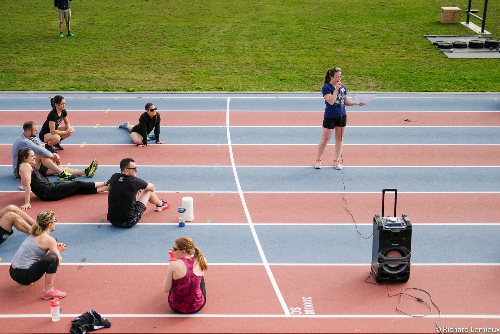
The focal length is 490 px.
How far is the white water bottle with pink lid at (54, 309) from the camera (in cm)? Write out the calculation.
Opposite edges: (54, 298), (55, 321)
Actual size: about 28.6 cm
Size in pixels = sqrt((55 - 54)^2 + (321 - 298)^2) = 23 px
Depth = focal length * actual size / size in pixels = 490 * 28.6 / 23 = 609.3 cm
